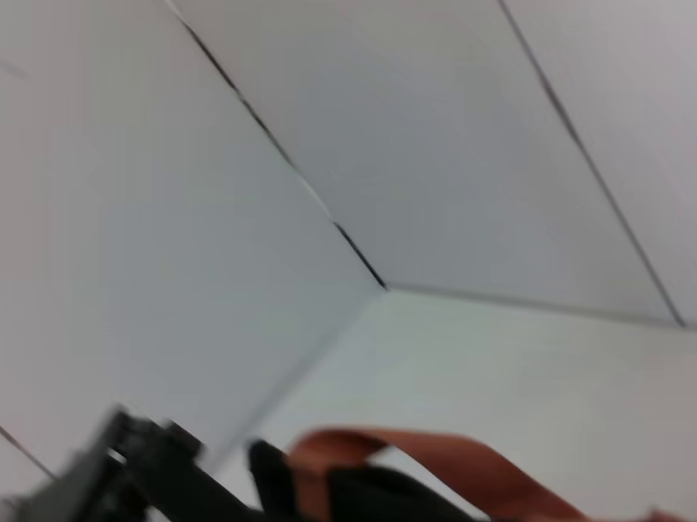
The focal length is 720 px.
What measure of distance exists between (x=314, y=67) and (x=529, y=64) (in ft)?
0.853

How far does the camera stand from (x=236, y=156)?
857 mm

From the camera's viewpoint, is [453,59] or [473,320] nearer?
[453,59]

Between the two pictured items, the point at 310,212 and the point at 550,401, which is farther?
the point at 310,212

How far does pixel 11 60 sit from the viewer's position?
0.729 metres

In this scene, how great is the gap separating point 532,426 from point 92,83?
55.8cm

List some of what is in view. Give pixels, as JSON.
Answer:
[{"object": "strap", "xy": [408, 450]}]

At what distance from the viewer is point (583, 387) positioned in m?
0.612

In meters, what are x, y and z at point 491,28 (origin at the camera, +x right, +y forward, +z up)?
(0.100, 0.511, 0.163)

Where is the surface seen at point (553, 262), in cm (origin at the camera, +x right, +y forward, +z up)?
(18.4, 65.1, -0.2)

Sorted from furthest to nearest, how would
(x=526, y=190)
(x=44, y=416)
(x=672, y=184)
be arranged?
(x=44, y=416) > (x=526, y=190) > (x=672, y=184)

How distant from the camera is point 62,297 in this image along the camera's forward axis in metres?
0.763

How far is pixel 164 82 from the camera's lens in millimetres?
809

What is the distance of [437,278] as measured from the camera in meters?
0.825

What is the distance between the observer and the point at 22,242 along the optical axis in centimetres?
74.1

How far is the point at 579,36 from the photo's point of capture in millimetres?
462

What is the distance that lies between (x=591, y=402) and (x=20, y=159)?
588 mm

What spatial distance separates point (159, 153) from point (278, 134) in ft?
0.454
